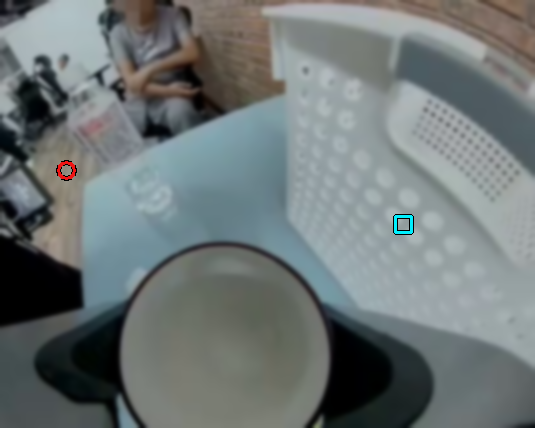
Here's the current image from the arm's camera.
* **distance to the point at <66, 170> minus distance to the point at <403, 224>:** 137.1 centimeters
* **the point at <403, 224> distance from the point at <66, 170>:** 275.1 centimeters
